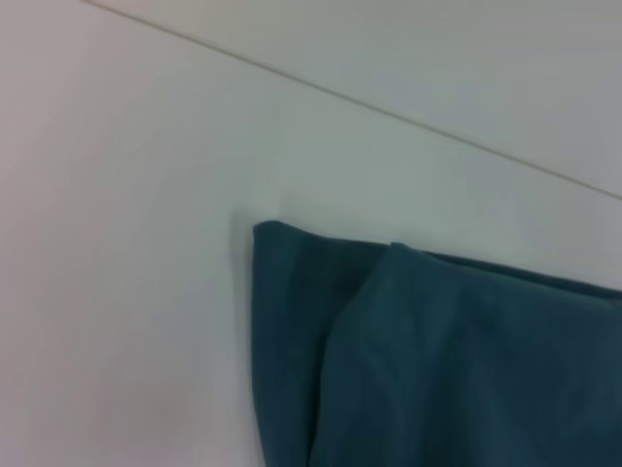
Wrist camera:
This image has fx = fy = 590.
Is the point at (x=215, y=166) more in the foreground than the point at (x=34, y=371)?
No

Camera distance of the shirt at (x=437, y=361) in inches? Leave out the unit.
10.1

Looking at this photo, is the point at (x=218, y=337) or the point at (x=588, y=162) farther from where the picture was taken?
point at (x=588, y=162)

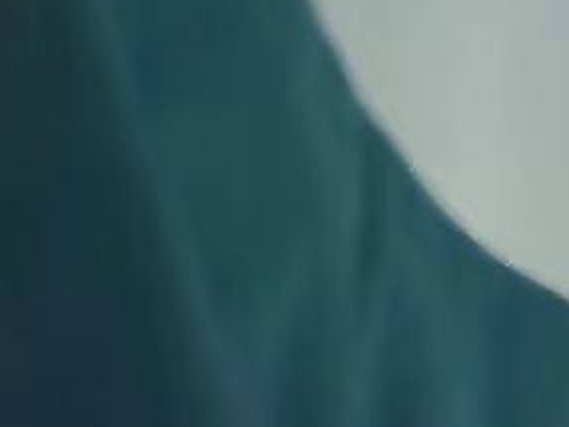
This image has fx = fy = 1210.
Is the point at (x=502, y=98) more in the foreground than the point at (x=48, y=266)?
No

Camera distance of the point at (x=14, y=236) in inches? Leave out the unit.
7.8

Looking at this photo, is the point at (x=440, y=54) or the point at (x=52, y=82) farther from where the picture was taken?
point at (x=440, y=54)

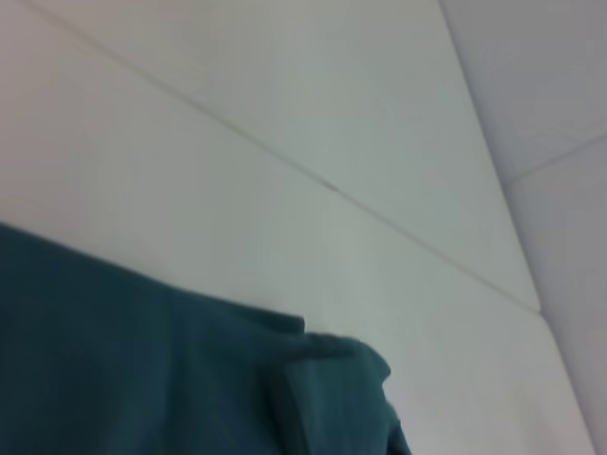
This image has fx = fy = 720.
Is the point at (x=460, y=88) more in the foreground than the point at (x=37, y=133)?
No

Camera distance of the point at (x=501, y=269) in inches? Leave out the unit.
31.6

Looking at this photo, is the point at (x=289, y=215) or the point at (x=456, y=320) farther from where the picture was taken?
point at (x=456, y=320)

